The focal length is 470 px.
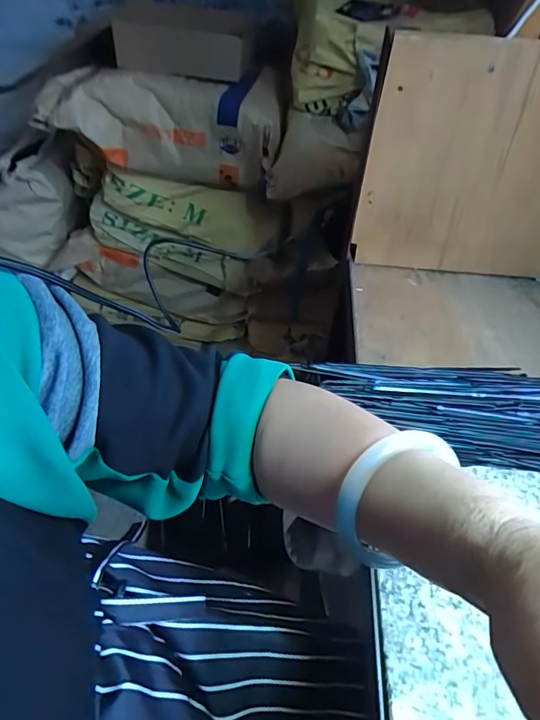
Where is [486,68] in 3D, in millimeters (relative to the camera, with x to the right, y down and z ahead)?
(235, -315, 506)

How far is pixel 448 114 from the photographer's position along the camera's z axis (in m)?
0.558

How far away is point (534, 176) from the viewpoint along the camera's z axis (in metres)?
0.622

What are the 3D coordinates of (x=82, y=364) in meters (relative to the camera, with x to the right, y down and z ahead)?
(-0.096, 0.002, 0.238)

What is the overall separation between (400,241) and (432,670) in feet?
1.736

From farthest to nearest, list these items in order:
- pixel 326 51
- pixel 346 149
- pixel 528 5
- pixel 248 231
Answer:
pixel 248 231 → pixel 346 149 → pixel 326 51 → pixel 528 5

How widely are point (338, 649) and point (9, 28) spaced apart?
171.3 centimetres

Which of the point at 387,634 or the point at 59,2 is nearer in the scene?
the point at 387,634

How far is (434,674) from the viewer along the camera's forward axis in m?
0.319

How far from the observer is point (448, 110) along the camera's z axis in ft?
1.814

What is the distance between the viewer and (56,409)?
228 millimetres

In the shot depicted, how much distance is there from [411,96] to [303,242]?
1.945ft

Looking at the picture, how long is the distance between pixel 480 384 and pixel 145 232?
0.959 metres

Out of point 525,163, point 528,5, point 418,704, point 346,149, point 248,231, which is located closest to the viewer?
point 418,704

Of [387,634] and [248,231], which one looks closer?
[387,634]

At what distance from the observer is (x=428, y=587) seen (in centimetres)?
35.9

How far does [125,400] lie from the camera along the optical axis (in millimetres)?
249

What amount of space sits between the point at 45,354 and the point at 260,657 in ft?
1.240

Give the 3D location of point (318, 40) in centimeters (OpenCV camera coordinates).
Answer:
(9.4, -62.6, 91.6)

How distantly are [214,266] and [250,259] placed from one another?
111 mm

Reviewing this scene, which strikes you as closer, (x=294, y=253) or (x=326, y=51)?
(x=326, y=51)

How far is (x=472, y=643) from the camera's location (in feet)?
1.095

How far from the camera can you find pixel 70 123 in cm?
95.8
